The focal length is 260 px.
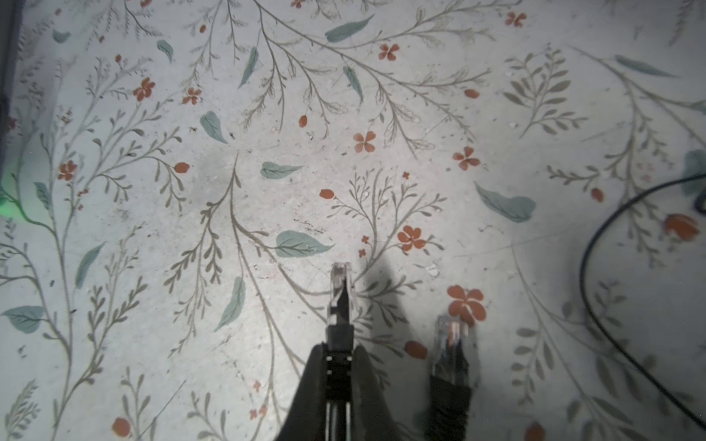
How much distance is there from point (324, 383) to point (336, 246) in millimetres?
69

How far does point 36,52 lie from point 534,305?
43.3 cm

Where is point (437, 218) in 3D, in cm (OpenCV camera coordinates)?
(4.2, -0.1, 13.0)

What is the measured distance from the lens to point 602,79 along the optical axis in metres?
0.138

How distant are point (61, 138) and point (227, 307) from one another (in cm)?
19.6

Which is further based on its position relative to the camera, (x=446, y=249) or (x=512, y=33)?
(x=512, y=33)

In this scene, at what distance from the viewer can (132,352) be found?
0.132 meters

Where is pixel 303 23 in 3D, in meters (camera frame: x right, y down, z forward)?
(-0.036, -0.134, 0.181)

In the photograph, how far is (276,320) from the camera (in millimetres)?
127

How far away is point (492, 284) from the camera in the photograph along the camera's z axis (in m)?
0.119

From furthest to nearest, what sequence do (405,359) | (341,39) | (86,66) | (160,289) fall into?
(86,66) → (341,39) → (160,289) → (405,359)

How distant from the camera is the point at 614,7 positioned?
0.149 m

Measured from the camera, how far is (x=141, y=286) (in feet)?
0.466

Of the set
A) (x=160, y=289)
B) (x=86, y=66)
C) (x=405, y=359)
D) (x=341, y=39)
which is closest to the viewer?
(x=405, y=359)

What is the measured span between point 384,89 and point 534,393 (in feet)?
0.512

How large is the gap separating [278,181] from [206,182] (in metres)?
0.048

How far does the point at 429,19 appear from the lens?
16.6cm

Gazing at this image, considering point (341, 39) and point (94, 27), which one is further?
point (94, 27)

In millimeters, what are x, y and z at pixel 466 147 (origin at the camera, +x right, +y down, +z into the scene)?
(60, -36, 138)

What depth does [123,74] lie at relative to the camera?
19.5 cm

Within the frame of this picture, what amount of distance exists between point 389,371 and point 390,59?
0.537ft

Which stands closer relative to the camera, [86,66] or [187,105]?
[187,105]

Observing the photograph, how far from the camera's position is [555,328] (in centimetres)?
11.2
